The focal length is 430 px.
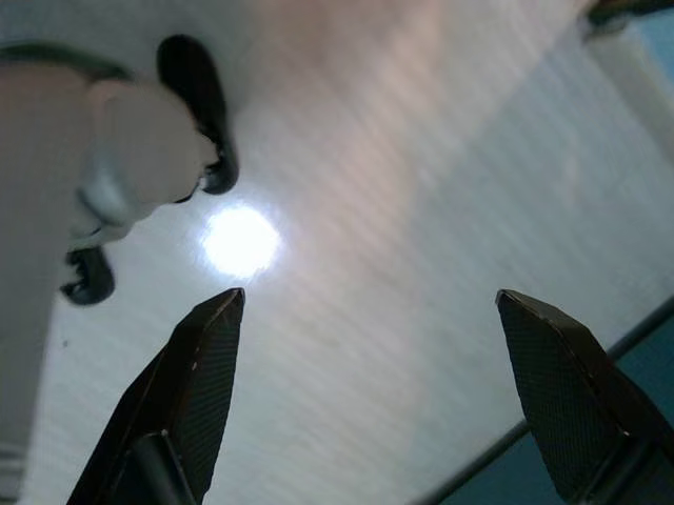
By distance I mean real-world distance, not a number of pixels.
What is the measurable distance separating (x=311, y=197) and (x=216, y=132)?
5.73 inches

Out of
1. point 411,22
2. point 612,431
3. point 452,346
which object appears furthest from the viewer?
point 452,346

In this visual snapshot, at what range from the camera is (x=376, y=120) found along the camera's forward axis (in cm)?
55.7

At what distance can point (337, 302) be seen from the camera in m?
0.641

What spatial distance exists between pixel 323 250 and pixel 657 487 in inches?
21.41

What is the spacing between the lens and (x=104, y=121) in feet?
0.662

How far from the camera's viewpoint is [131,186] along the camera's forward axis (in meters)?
0.226

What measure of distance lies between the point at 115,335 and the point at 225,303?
62.6 cm

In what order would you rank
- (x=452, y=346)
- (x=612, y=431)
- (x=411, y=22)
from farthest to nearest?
1. (x=452, y=346)
2. (x=411, y=22)
3. (x=612, y=431)

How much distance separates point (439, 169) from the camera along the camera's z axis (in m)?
0.591

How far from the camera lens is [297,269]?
621 mm

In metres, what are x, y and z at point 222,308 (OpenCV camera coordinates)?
(-0.025, 0.014, 0.095)

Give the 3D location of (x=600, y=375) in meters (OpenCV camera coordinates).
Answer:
(0.046, 0.022, 0.074)

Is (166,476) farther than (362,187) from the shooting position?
No

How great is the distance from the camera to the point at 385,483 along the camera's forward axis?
832mm

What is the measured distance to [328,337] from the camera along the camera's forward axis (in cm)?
67.6

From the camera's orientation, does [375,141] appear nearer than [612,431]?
No

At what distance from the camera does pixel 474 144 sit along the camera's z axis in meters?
0.588

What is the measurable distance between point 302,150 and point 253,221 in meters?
0.121

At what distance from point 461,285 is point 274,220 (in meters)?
0.301

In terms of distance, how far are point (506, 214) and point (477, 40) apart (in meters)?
0.242

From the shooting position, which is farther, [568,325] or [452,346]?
[452,346]

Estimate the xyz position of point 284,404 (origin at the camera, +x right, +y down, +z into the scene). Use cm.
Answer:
(-8.7, 25.9, 70.4)
